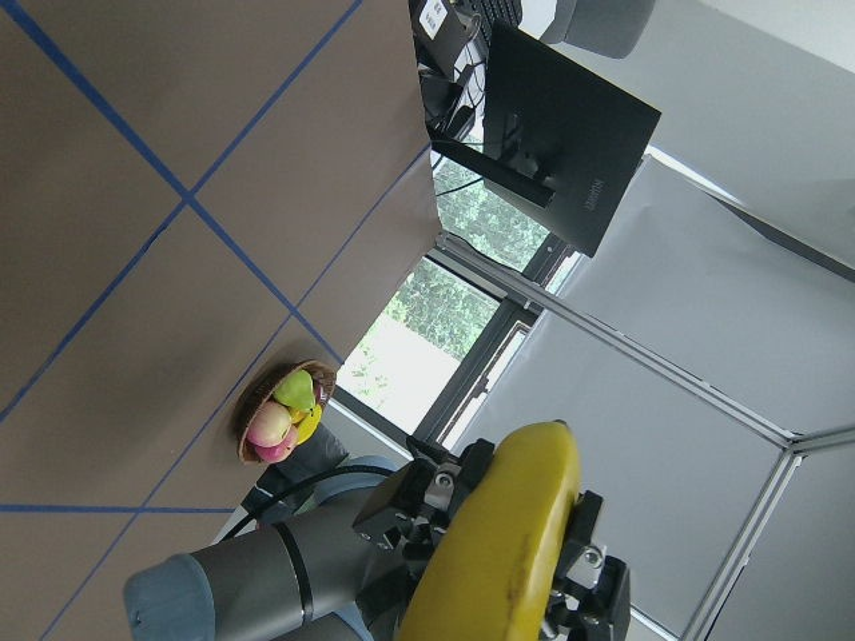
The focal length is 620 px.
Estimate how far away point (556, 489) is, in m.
0.238
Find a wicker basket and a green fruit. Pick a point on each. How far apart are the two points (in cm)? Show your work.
Wicker basket: at (322, 373), depth: about 126.7 cm
Green fruit: at (295, 393), depth: about 110.3 cm
Gap in the image plane: about 3.0 cm
Depth gap = 126.7 - 110.3 = 16.4 cm
Total distance = sqrt(gap in the image plane^2 + depth gap^2) = sqrt(3.0^2 + 16.4^2) = 16.7 cm
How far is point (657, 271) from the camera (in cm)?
280.6
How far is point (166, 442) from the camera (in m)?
0.939
